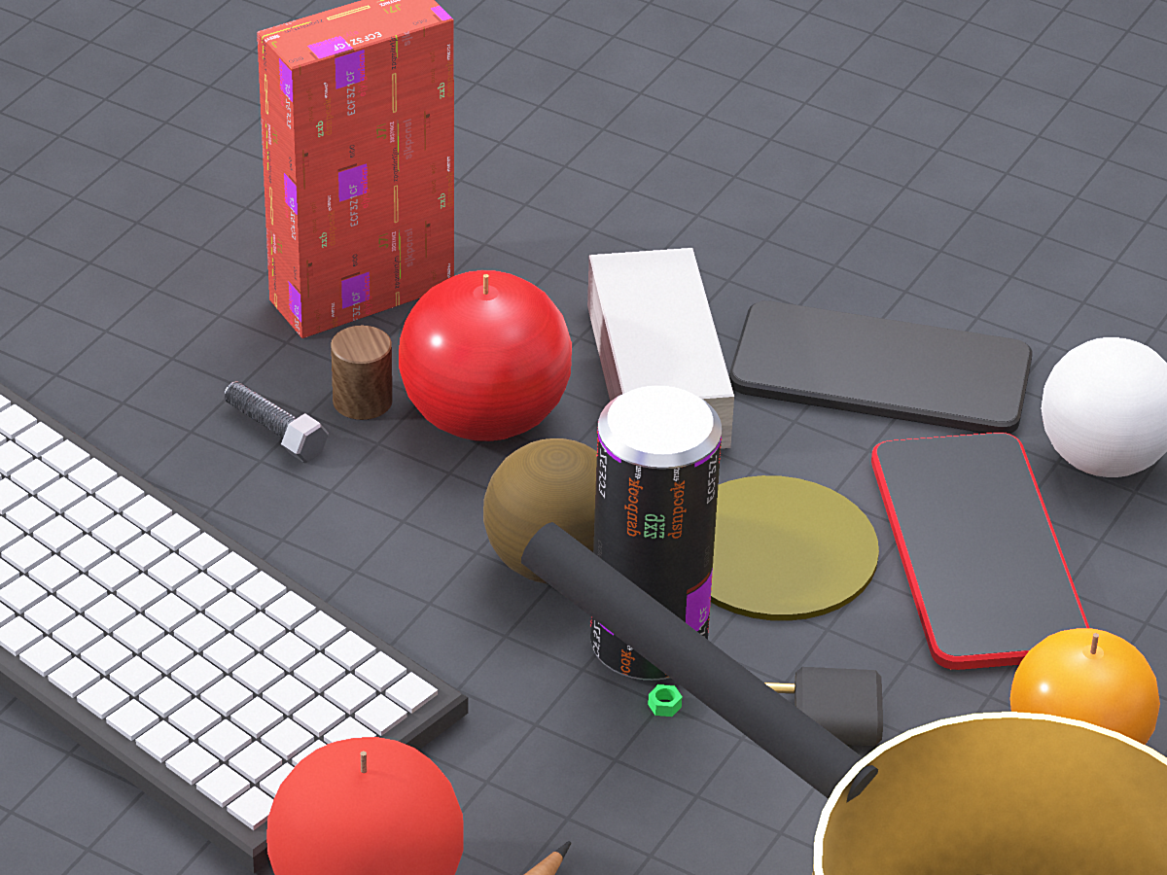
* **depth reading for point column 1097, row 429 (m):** 1.57
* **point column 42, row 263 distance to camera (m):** 1.72
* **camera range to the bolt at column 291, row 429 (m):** 1.59
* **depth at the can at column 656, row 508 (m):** 1.42
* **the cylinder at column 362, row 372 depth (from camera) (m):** 1.61
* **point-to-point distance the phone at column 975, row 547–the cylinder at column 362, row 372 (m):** 0.31
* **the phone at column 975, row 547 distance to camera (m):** 1.56
